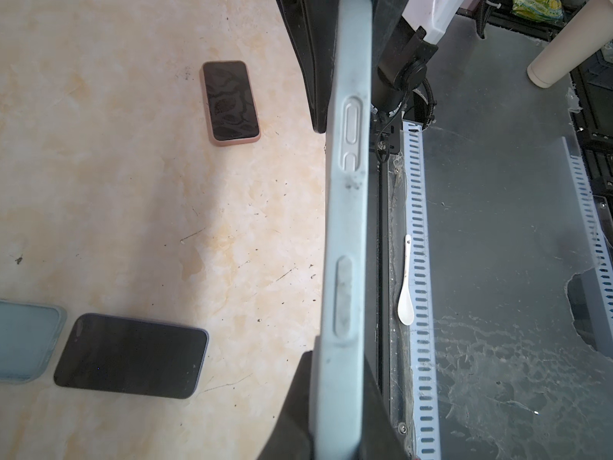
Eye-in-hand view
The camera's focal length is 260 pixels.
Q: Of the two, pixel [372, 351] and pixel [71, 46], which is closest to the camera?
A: Pixel [372, 351]
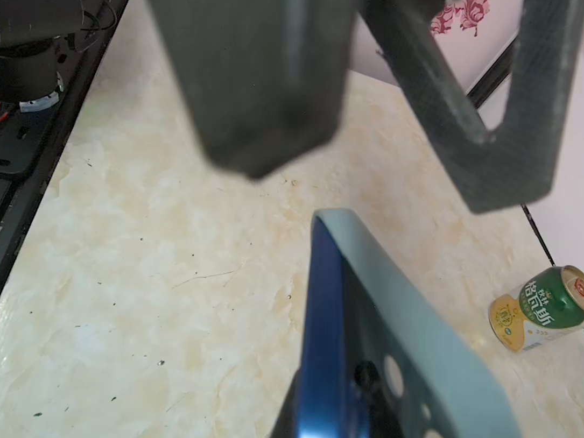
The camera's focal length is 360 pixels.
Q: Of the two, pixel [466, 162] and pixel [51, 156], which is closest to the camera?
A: Pixel [466, 162]
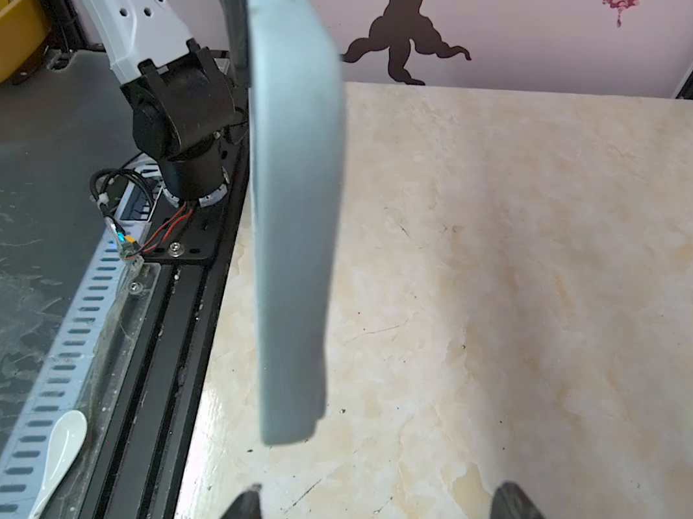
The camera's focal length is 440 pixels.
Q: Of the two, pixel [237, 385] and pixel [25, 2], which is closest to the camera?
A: Pixel [237, 385]
